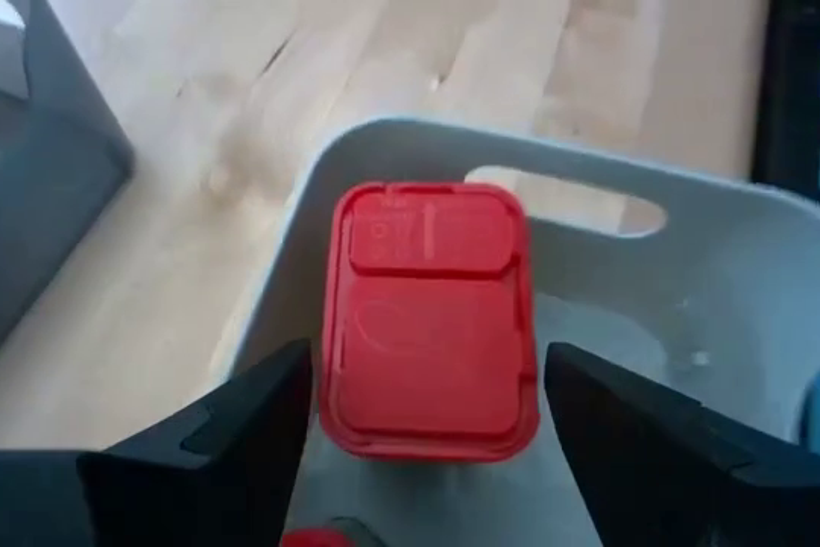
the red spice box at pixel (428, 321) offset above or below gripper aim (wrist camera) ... Up 0.01 metres.
